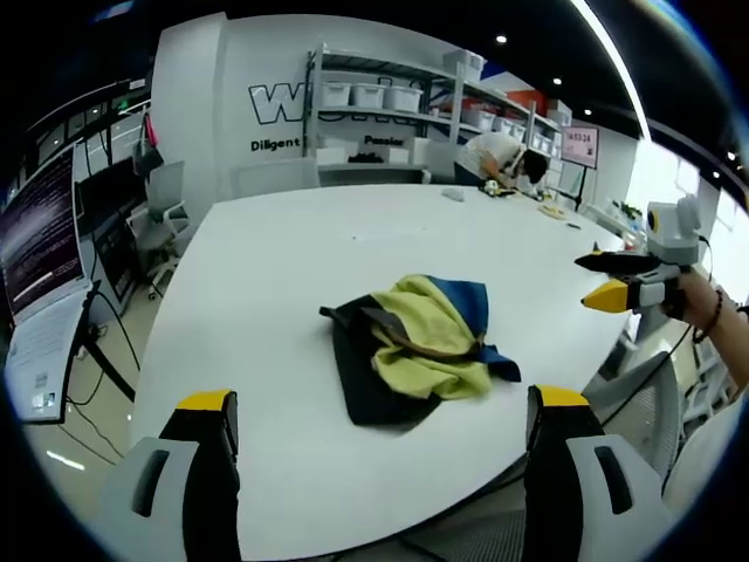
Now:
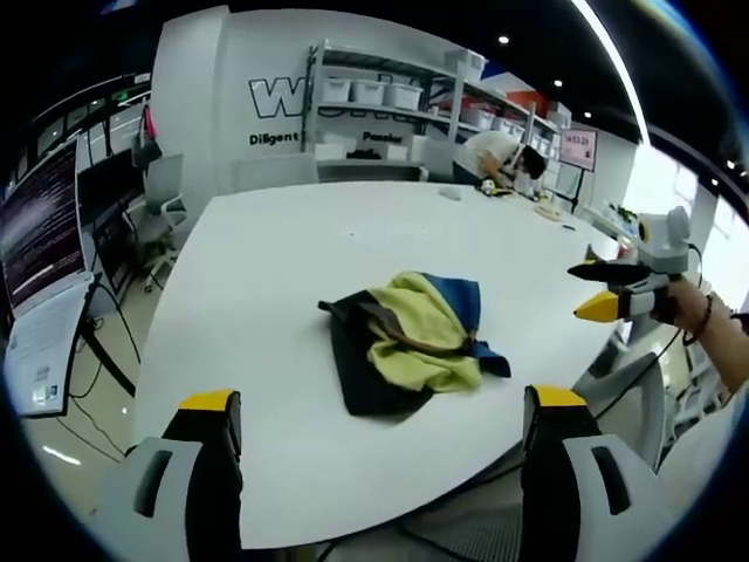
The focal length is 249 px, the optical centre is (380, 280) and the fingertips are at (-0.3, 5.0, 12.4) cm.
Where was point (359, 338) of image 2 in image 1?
[362, 345]
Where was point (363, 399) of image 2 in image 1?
[367, 408]
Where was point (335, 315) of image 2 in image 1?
[337, 321]
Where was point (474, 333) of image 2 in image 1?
[482, 337]
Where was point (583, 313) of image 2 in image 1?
[590, 302]
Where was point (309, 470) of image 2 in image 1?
[311, 479]
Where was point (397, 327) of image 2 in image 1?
[402, 332]
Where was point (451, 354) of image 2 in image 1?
[458, 359]
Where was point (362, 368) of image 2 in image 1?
[365, 376]
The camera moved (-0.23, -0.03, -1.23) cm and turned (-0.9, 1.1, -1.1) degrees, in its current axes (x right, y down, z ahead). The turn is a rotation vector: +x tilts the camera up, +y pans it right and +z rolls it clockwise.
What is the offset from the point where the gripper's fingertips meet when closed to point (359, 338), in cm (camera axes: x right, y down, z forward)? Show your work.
Same point in image 1: (362, 345)
Lens distortion: small
Without the rotation = (362, 345) rotated by (0.9, -1.1, 1.1) degrees = (356, 341)
Parallax in x = 356 − 359 = -3 px, too small to triangulate
Estimated depth ≈ 32.7 cm
Right of the camera ≈ -2.7 cm
Down from the camera ≈ 7.8 cm
Offset = (right, down, depth) − fingertips = (-2.7, 7.8, 32.7) − (-0.3, 5.0, 12.4) = (-2.4, 2.8, 20.3) cm
Is that point where the fingertips would close? no
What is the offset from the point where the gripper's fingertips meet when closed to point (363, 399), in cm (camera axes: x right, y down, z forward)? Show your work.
Same point in image 1: (367, 408)
Lens distortion: small
Without the rotation = (367, 408) rotated by (0.9, -1.1, 1.1) degrees = (360, 403)
Parallax in y = 403 − 399 = 4 px, too small to triangulate
Estimated depth ≈ 26.6 cm
Right of the camera ≈ -1.9 cm
Down from the camera ≈ 13.8 cm
Offset = (right, down, depth) − fingertips = (-1.9, 13.8, 26.6) − (-0.3, 5.0, 12.4) = (-1.6, 8.8, 14.2) cm
Is that point where the fingertips would close? no
